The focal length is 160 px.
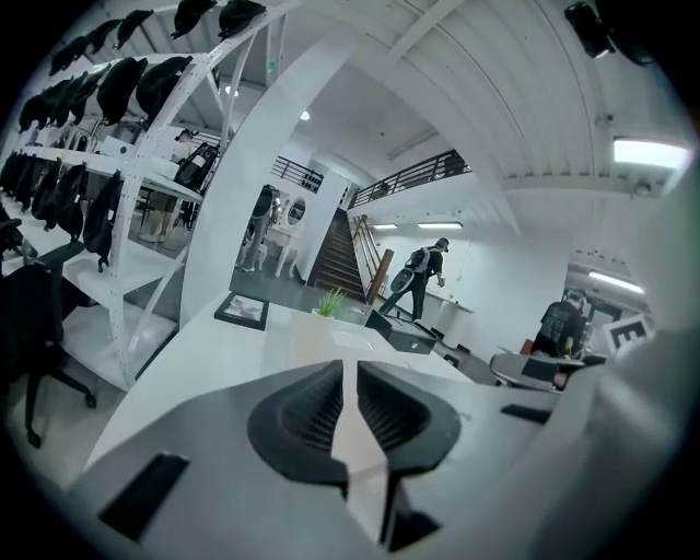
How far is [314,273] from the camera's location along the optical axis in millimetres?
3088

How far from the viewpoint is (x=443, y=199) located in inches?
111.98

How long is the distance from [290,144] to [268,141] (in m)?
6.166

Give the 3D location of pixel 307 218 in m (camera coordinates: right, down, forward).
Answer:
(-0.931, -1.409, 3.530)

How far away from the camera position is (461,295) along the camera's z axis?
299.9cm

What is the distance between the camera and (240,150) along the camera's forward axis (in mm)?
643

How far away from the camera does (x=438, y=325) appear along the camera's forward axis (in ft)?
10.183

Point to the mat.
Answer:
(328, 342)

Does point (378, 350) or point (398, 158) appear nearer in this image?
point (378, 350)

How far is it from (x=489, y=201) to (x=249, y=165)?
3497 millimetres

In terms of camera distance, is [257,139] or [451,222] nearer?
[257,139]

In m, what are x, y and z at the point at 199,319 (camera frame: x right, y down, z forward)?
(-0.309, 0.081, 0.268)

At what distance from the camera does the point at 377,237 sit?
570.9 centimetres

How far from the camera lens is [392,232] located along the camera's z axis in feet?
17.342

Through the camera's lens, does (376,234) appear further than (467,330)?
Yes

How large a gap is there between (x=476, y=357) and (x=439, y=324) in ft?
3.157

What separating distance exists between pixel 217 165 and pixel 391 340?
116.1 cm

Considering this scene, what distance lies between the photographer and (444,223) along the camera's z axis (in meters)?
3.223
